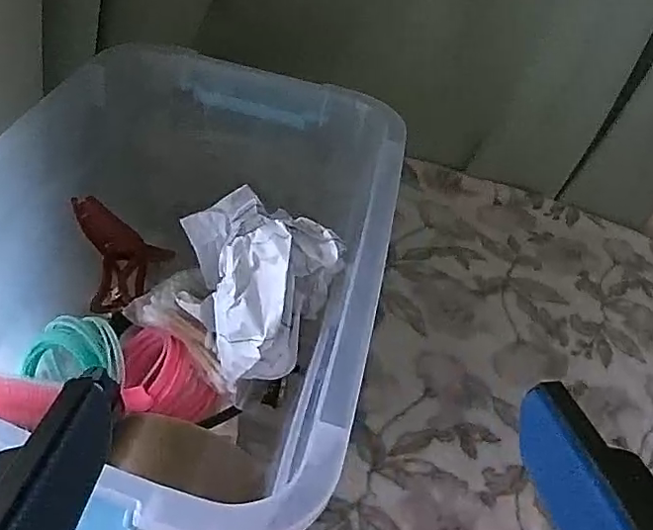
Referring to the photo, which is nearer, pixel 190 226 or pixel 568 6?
pixel 190 226

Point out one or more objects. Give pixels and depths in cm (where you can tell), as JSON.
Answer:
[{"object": "floral blanket", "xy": [513, 300], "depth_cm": 52.5}, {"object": "brown tape roll", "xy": [181, 453], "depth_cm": 28.3}, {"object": "clear plastic bin", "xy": [376, 230]}]

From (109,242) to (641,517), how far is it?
0.36m

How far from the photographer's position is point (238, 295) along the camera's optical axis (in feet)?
0.97

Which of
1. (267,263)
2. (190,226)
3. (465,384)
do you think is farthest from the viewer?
(465,384)

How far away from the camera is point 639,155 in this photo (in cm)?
57.8

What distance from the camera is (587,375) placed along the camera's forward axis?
0.47m

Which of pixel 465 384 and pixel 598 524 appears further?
pixel 465 384

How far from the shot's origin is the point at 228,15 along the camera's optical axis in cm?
54.3

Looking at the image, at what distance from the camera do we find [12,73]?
30.5 centimetres

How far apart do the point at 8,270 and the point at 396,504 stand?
0.904 ft

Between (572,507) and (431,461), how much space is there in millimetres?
317

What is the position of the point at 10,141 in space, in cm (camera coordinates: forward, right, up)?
(29.3, -17.1, 6.4)

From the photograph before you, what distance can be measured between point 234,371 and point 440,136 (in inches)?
15.26

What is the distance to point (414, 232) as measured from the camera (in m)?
0.56

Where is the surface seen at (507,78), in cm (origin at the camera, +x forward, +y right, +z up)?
(54.2, 17.2, 17.5)

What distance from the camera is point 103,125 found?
1.274 feet

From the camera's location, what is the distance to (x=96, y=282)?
0.44 m
